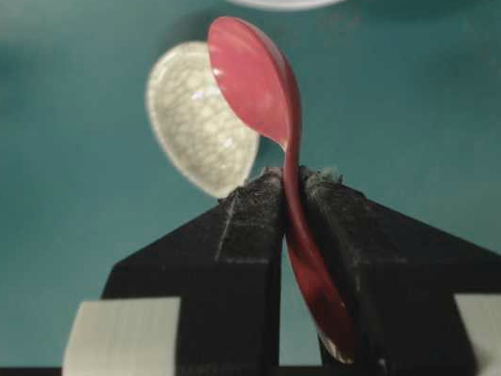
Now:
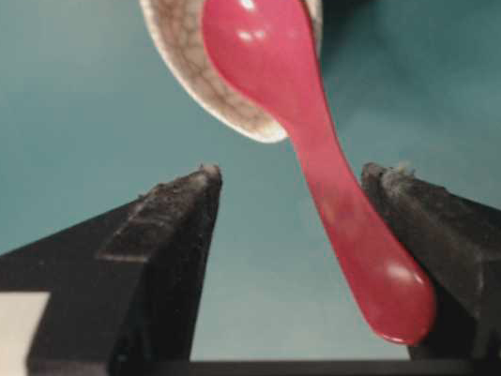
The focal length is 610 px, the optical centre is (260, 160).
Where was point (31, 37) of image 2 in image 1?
[69, 114]
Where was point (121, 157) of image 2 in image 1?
[127, 198]
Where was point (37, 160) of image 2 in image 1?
[67, 197]
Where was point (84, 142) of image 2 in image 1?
[102, 186]
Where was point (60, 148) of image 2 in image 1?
[84, 189]
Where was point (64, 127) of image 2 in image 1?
[88, 176]
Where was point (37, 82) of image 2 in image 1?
[71, 144]
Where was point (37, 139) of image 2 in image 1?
[69, 182]
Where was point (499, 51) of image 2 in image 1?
[368, 148]
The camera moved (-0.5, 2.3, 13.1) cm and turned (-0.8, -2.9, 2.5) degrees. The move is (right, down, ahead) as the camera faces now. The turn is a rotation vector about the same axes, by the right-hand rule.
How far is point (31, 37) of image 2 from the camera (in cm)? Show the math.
Match in image 1: (69, 114)
Lens distortion: small
Corrected for the turn = (69, 114) rotated by (0.8, 2.9, -2.5) degrees = (100, 114)
Disparity in y = 114 - 37 = 77 px
Pixels from centre = 114 - 160 = -46 px
Depth = (focal length * move down - pixels from centre * move ahead) / disparity = (610 * 2.3 - (-46) * 13.1) / 77 = (1403 - (-602.6)) / 77 = 2005.6 / 77 = 26.0 cm
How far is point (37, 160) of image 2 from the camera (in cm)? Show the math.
Match in image 1: (67, 197)
Lens distortion: small
Corrected for the turn = (67, 197) rotated by (0.8, 2.9, -2.5) degrees = (102, 196)
Disparity in x = 102 - 37 = 65 px
Pixels from centre = 102 - 260 = -158 px
Depth = (focal length * move right - pixels from centre * move ahead) / disparity = (610 * (-0.5) - (-158) * 13.1) / 65 = (-305 - (-2069.8)) / 65 = 1764.8 / 65 = 27.2 cm
